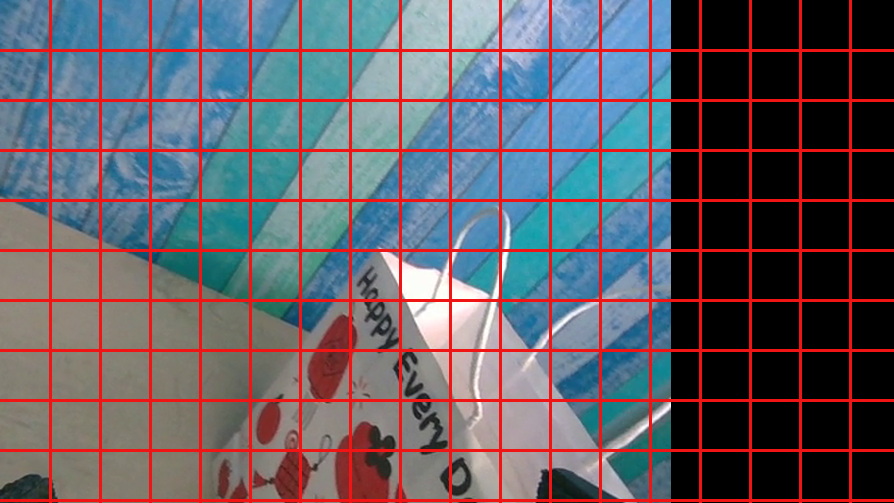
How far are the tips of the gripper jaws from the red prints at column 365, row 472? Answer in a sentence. The gap between the jaw tips and the red prints at column 365, row 472 is about 213 millimeters.
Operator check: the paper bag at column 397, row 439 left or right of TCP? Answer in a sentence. Horizontally, the paper bag at column 397, row 439 is offset from the gripper to the right.
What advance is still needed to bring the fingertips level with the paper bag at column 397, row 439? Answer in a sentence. Along the gripper's pointing direction, the paper bag at column 397, row 439 lies ahead of the fingertips by 152 millimeters.
